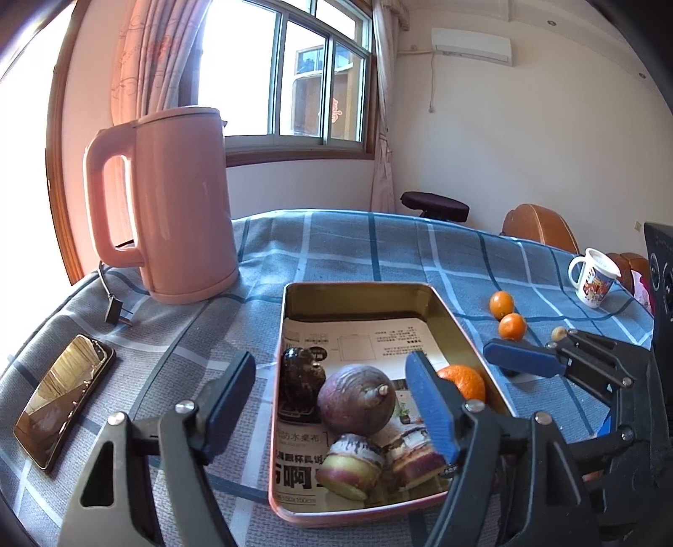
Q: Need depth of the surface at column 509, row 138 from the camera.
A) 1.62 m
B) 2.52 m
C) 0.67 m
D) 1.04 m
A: A
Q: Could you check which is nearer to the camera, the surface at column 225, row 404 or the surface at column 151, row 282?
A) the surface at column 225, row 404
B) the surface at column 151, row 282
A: A
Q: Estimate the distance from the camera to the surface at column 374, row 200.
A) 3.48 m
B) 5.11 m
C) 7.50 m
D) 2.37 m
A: D
